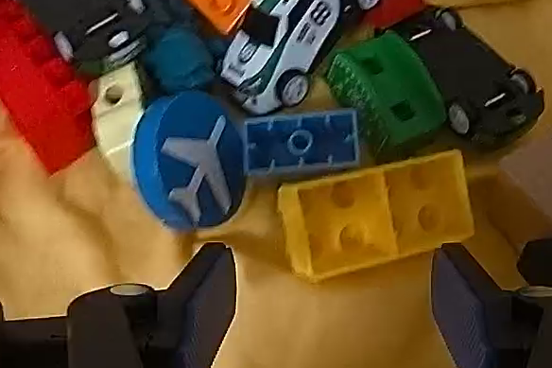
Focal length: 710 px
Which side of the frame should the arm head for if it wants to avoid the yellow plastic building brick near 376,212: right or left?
Left
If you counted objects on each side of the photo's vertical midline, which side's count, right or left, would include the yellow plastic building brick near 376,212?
Right
